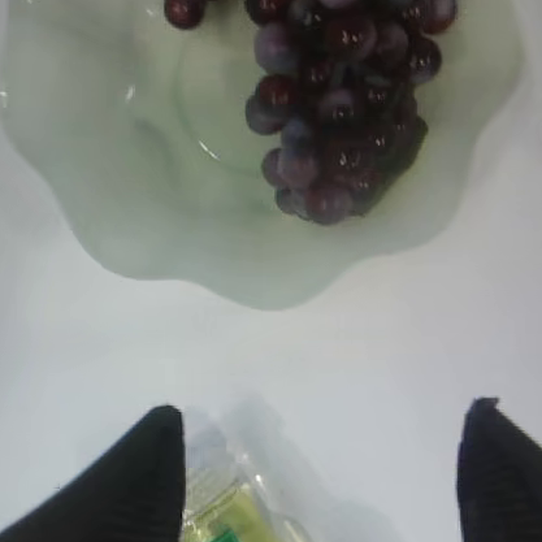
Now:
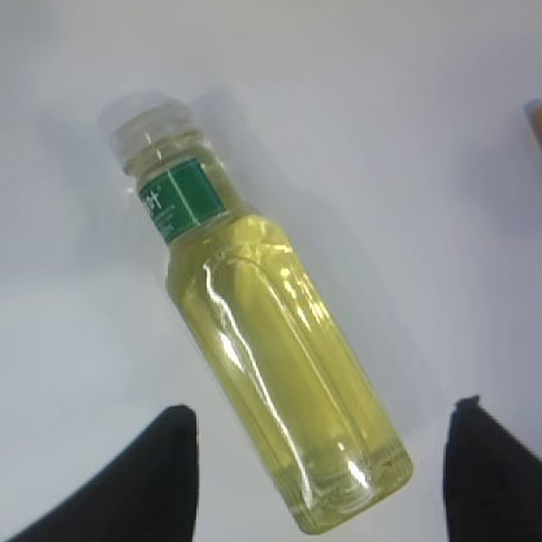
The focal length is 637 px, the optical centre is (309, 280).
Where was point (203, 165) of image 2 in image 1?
[240, 536]
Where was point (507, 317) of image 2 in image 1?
out of view
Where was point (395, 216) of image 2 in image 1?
[446, 521]
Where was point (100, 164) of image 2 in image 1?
hidden
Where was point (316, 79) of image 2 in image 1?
[353, 381]
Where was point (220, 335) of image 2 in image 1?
out of view
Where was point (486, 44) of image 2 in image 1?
[534, 332]
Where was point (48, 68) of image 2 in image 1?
[83, 392]
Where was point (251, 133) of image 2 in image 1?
[288, 442]
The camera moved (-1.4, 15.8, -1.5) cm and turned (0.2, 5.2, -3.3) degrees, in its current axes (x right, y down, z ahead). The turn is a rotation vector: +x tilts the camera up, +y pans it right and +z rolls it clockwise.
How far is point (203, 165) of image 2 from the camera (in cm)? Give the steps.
In image 1: (240, 536)
Lens distortion: small
Corrected for the turn = (240, 536) rotated by (-0.2, -5.2, 3.3) degrees = (166, 536)
Parallax in y = 536 - 165 = 371 px
Pixels from centre = 536 - 280 = 256 px
Depth = (focal length * move down - pixels from centre * move ahead) / parallax = (637 * 15.8 - 256 * (-1.5)) / 371 = (10064.6 - (-384)) / 371 = 10448.6 / 371 = 28.2 cm
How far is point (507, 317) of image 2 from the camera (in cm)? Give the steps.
In image 1: out of view, so can't triangulate
Estimated depth ~ 34.3 cm
